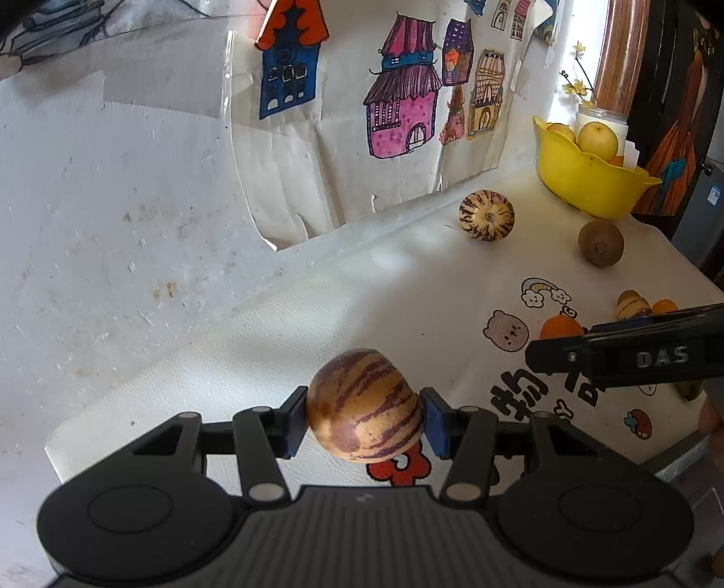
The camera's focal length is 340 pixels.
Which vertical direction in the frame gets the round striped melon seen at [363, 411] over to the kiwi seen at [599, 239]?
up
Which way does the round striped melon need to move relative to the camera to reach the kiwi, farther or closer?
farther
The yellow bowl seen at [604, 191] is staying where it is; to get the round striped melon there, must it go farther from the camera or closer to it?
farther
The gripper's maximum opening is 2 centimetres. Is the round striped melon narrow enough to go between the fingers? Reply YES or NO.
NO
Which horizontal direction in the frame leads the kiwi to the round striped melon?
left
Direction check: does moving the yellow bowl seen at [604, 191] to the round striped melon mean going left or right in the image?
left
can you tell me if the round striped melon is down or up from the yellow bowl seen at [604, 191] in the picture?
down
